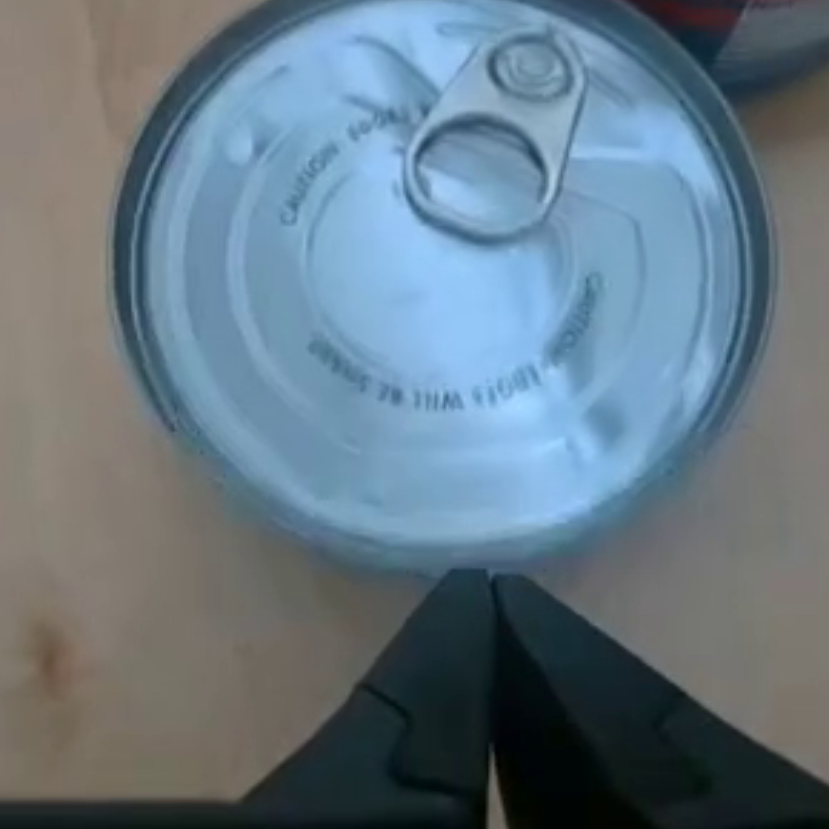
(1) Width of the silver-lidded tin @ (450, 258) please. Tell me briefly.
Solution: Close to 84mm.
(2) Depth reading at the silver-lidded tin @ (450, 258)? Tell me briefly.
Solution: About 123mm from the camera.
